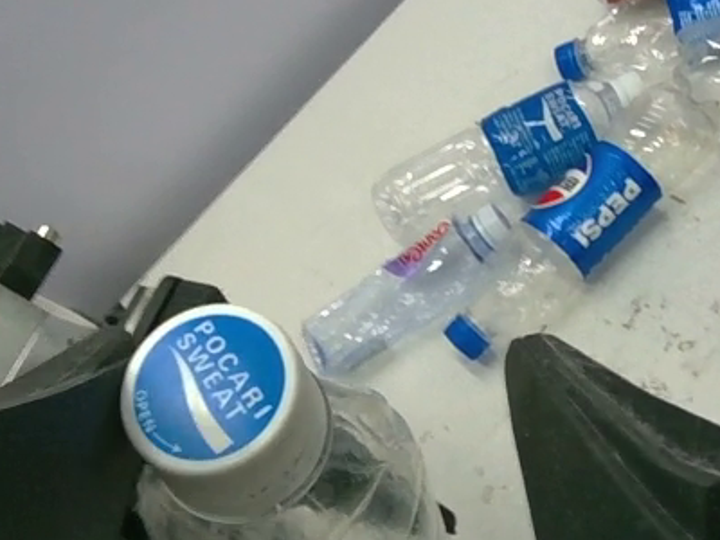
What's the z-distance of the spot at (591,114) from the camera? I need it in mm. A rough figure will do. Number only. 554
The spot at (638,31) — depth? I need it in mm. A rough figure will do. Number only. 598
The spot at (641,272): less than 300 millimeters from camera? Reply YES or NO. NO
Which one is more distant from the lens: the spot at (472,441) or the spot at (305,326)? spot at (305,326)
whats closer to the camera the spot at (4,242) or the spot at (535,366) spot at (535,366)
